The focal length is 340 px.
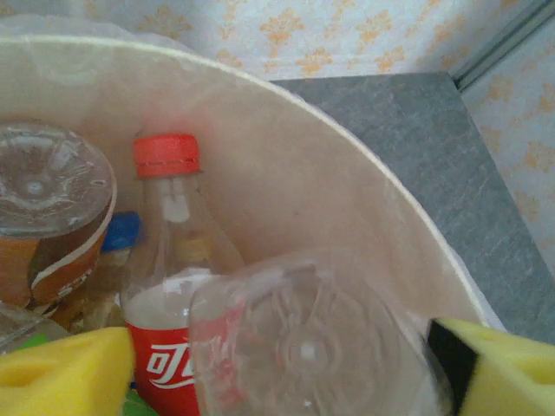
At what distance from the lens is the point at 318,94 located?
0.532 metres

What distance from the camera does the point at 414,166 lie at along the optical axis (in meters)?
0.538

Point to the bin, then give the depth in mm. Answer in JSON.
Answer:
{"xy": [347, 199], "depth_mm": 151}

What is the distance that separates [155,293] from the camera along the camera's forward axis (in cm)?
15.2

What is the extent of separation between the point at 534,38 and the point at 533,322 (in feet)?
1.479

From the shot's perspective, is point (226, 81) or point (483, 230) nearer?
point (226, 81)

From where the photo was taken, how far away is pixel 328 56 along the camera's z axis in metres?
0.505

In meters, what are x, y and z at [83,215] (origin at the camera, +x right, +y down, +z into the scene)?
(-0.073, 0.003, 0.130)

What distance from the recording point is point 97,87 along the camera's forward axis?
0.423 ft

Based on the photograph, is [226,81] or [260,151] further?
[260,151]

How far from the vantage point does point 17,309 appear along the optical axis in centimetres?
15.0

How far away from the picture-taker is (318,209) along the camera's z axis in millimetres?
167

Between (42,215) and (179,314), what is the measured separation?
2.61 inches

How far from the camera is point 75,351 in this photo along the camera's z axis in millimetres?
77

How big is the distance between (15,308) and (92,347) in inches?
4.00

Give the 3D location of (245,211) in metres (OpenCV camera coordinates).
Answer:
(-0.016, 0.001, 0.199)

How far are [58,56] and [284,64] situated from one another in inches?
16.48
